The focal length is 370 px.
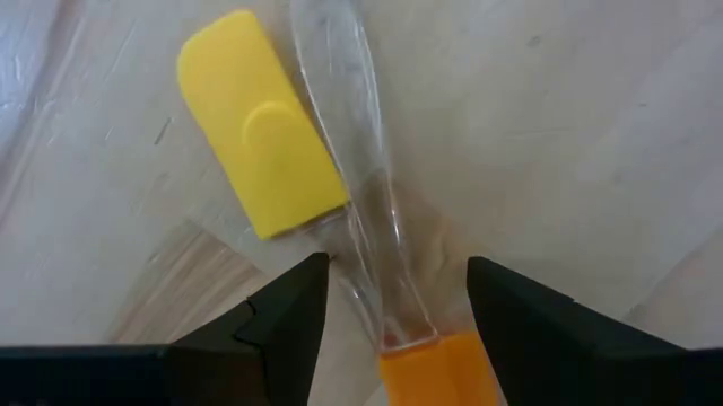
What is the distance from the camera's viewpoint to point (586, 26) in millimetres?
92

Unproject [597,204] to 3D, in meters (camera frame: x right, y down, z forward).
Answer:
(0.065, 0.000, 0.101)

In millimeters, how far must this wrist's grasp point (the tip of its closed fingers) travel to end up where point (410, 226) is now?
14

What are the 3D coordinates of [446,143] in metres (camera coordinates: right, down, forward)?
(0.023, -0.017, 0.101)

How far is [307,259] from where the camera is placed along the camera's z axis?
104 mm

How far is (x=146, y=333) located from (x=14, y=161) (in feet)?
0.23

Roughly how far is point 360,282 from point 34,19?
0.12 meters

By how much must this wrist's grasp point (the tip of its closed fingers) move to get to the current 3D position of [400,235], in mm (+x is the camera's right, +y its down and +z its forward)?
(0, -11, -2)

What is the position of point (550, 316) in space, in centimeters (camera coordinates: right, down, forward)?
(3.5, 2.1, 6.9)

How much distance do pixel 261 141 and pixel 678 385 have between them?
0.316 feet

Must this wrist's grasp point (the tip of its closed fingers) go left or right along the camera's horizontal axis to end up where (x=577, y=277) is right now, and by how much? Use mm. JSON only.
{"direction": "right", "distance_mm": 52}

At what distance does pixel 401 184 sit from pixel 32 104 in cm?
11.4

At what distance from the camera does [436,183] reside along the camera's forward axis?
0.340ft

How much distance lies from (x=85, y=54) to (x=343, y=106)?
0.254 feet

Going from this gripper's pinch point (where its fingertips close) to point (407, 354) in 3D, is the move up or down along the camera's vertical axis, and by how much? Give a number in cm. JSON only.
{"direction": "down", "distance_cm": 2.5}

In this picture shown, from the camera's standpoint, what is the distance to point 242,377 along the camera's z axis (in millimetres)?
52

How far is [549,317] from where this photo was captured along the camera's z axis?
2.68 inches

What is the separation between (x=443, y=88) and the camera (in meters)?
0.10

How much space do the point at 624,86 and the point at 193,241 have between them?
13.0 cm

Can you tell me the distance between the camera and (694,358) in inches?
1.62

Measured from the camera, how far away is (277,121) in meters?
0.10

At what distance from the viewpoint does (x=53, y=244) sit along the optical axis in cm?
11.9
